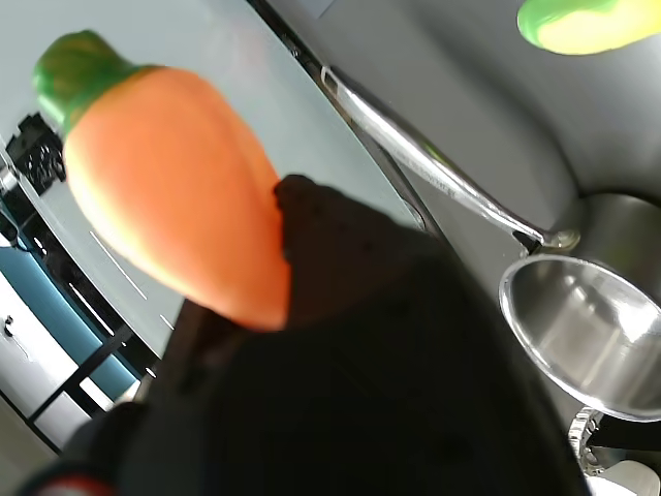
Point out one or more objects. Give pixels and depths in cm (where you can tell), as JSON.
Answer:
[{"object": "pan", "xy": [589, 332], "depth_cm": 39.4}, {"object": "carrot", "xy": [170, 197]}]

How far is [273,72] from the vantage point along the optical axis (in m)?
0.542

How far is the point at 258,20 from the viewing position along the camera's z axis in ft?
1.698

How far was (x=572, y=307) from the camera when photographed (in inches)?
15.79

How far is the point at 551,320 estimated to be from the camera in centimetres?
40.1
